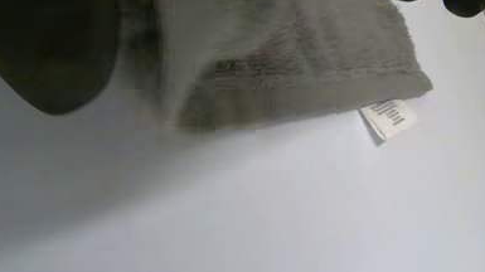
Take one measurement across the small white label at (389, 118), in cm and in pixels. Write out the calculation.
True size ≈ 2.3 cm
Endpoints: (379, 102), (398, 132)
Apparent size = sqrt((398 - 379)^2 + (132 - 102)^2) = 36 px
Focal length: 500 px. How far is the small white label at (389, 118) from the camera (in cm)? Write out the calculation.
Distance from the camera = focal length * true size / apparent size = 500 * 2.3 / 36 = 31.9 cm
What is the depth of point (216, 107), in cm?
19.9
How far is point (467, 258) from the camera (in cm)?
31.3
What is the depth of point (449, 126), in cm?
38.0
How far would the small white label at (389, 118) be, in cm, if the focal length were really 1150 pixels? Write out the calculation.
Distance from the camera = focal length * true size / apparent size = 1150 * 2.3 / 36 = 73.5 cm
